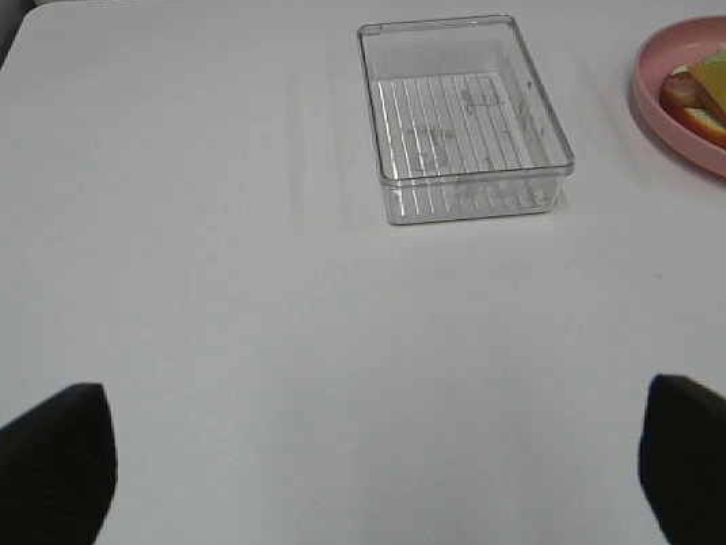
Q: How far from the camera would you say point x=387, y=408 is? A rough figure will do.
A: roughly 390 mm
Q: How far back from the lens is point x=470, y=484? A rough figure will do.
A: roughly 360 mm
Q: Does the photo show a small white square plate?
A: no
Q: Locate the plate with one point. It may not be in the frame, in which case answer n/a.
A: x=652, y=103
